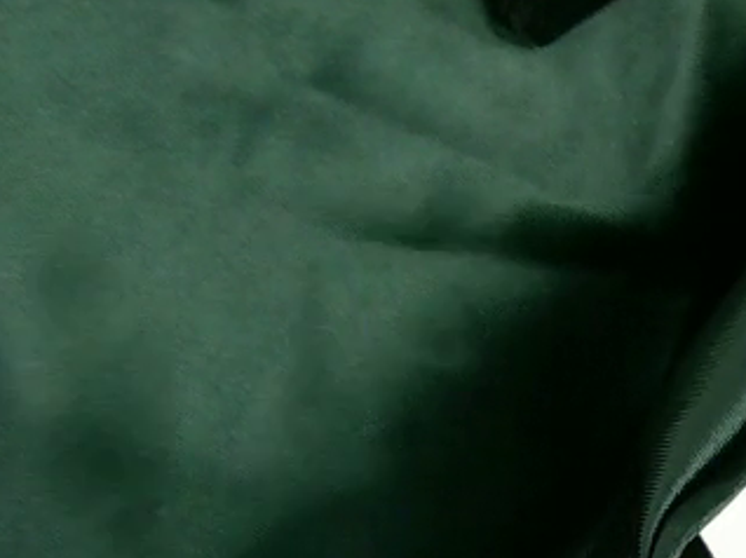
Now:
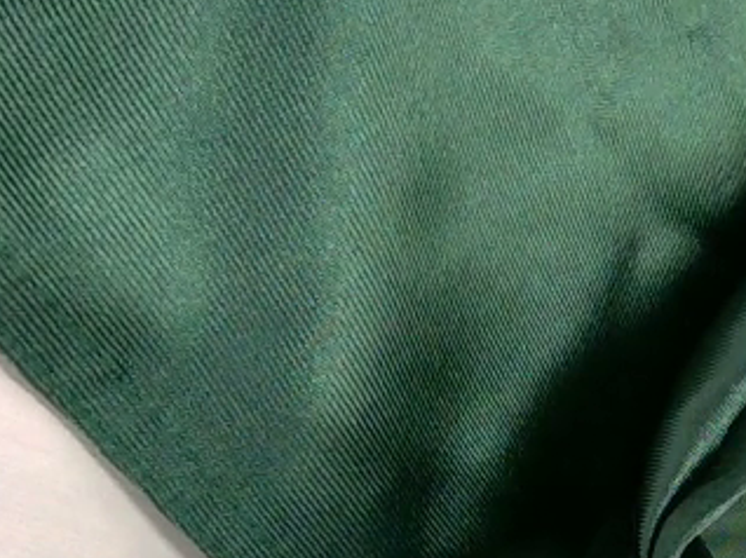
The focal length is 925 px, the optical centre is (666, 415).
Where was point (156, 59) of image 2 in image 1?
out of view
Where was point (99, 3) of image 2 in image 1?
out of view
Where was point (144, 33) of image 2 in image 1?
out of view
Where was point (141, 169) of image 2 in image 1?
out of view
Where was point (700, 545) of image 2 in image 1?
on the gripper
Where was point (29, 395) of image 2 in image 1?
out of view
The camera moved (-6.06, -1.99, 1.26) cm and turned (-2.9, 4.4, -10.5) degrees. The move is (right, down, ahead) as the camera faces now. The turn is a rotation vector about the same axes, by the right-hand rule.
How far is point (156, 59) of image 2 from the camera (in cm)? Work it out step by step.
In image 1: out of view, so can't triangulate
Estimated depth ≈ 9.1 cm
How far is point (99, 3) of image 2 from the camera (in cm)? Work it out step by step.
In image 1: out of view, so can't triangulate
Estimated depth ≈ 8.7 cm
